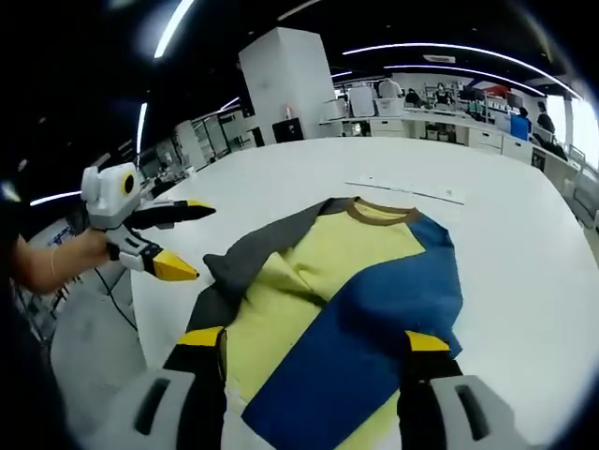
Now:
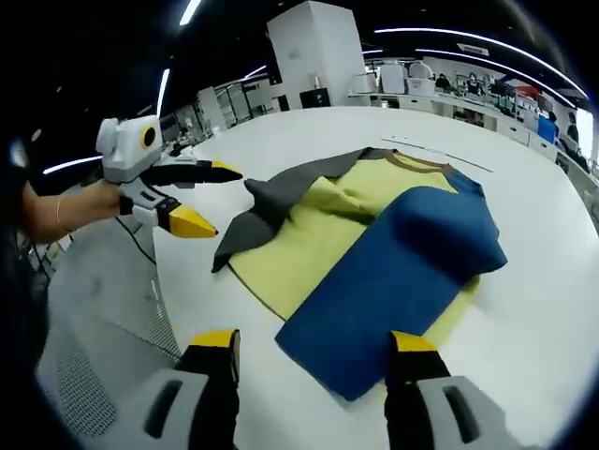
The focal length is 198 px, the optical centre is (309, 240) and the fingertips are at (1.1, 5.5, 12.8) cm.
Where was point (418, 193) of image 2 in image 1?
[366, 279]
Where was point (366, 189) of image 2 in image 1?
[320, 262]
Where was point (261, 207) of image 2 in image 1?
[220, 285]
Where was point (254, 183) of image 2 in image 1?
[212, 258]
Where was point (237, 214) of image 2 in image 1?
[202, 289]
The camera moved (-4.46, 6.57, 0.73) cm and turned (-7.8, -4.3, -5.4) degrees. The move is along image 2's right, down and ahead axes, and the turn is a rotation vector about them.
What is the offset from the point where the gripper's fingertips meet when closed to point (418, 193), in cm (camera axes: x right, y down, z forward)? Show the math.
Same point in image 1: (366, 279)
Lens distortion: too large to triangulate
Estimated depth ≈ 17.5 cm
Right of the camera ≈ 11.1 cm
Down from the camera ≈ -4.8 cm
From the fingertips = (right, down, depth) - fingertips = (11.1, -4.8, 17.5) - (1.1, 5.5, 12.8) = (10.0, -10.3, 4.7) cm
Would closing now pinch that exact spot? no
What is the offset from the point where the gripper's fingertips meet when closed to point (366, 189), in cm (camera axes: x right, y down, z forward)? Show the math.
Same point in image 1: (320, 262)
Lens distortion: small
Without the rotation = (320, 262) rotated by (7.8, 4.3, 5.4) degrees = (334, 237)
Shift in y = 237 - 189 = 48 px
Pixels from centre = 237 - 240 = -3 px
Depth = (focal length · move down - pixels from centre · move ahead) / shift = (198 · 6.57 - (-3) · 0.73) / 48 = (1300.86 - (-2.19)) / 48 = 1303.05 / 48 = 27.1 cm
Right of the camera ≈ 8.3 cm
Down from the camera ≈ -7.4 cm
From the fingertips = (right, down, depth) - fingertips = (8.3, -7.4, 27.1) - (1.1, 5.5, 12.8) = (7.2, -12.9, 14.3) cm
Would closing now pinch that exact spot? no
